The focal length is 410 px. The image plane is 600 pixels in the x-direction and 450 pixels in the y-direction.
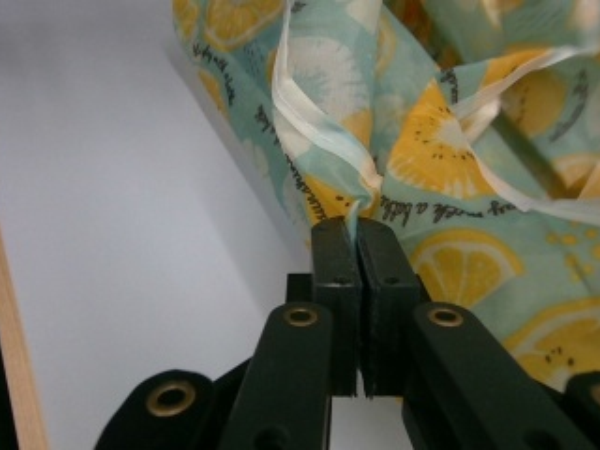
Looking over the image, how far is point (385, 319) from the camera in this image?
7.8 centimetres

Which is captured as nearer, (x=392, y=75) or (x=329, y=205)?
(x=329, y=205)

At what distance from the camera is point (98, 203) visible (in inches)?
8.38

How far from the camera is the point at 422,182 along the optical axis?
12.1cm

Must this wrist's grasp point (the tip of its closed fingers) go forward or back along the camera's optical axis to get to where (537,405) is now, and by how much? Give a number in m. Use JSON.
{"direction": "back", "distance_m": 0.062}

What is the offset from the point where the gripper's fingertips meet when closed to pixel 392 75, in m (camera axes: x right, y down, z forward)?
(0.025, -0.066, 0.049)

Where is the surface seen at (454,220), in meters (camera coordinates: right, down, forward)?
(0.045, -0.001, 0.116)

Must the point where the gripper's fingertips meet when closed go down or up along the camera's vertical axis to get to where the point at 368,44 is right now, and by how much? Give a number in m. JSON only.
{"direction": "up", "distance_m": 0.071}

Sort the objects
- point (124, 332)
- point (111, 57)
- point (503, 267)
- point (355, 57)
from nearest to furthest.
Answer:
point (503, 267) → point (355, 57) → point (124, 332) → point (111, 57)

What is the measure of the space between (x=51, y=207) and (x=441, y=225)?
0.194 m

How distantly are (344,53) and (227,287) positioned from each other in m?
0.113

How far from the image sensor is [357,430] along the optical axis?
164mm

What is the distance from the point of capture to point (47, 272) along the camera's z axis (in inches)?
7.76

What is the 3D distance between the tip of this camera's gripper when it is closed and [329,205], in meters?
0.015

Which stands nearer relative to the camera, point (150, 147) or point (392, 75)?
point (392, 75)

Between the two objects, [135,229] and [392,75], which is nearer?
[392,75]

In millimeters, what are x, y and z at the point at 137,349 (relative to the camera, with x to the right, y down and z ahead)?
(-70, 54, 177)

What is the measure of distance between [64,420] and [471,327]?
16.8 cm

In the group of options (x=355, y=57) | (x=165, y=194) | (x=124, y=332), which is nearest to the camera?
(x=355, y=57)

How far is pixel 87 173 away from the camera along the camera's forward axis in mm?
223

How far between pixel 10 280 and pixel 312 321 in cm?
19.2

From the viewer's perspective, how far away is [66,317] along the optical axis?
0.187 m

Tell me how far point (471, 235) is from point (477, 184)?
0.054 ft

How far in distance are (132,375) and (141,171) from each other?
0.352ft

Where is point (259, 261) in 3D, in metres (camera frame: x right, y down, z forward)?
(-0.019, 0.018, 0.198)

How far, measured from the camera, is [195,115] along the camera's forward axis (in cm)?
24.8

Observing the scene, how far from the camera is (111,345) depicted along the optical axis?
179 mm
